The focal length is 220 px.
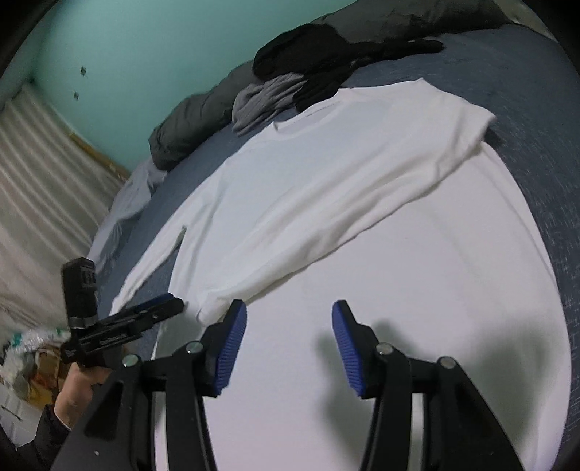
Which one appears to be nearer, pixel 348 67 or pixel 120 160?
pixel 348 67

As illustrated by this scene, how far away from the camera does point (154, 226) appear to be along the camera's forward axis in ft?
2.13

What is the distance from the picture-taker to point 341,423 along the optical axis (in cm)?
10.9

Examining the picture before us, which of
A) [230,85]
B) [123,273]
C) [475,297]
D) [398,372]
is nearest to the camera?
[398,372]

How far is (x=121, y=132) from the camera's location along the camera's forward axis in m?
1.20

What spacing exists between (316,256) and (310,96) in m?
0.42

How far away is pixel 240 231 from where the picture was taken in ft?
1.03

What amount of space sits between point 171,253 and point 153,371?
15.54 inches

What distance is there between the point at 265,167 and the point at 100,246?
3.233ft

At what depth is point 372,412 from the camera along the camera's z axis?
0.10 metres

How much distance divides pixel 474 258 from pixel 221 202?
37.5 centimetres

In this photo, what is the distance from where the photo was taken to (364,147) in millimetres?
255

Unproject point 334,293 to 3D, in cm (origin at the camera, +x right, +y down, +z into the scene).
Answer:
(3.7, 4.7, 17.8)

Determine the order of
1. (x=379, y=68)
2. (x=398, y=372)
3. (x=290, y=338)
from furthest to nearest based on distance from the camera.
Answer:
(x=379, y=68)
(x=290, y=338)
(x=398, y=372)

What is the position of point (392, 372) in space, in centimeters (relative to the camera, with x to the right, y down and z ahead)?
(3.5, 4.6, 6.0)

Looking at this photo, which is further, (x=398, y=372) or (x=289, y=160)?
(x=289, y=160)

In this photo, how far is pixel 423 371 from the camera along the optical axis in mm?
63

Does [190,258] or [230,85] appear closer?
[190,258]

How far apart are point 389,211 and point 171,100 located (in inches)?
55.13

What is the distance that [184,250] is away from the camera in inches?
14.02

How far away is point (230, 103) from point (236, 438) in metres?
0.98

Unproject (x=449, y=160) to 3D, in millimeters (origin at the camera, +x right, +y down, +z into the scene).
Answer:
(154, -76, 169)

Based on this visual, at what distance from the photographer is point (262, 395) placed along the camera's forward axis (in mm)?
155
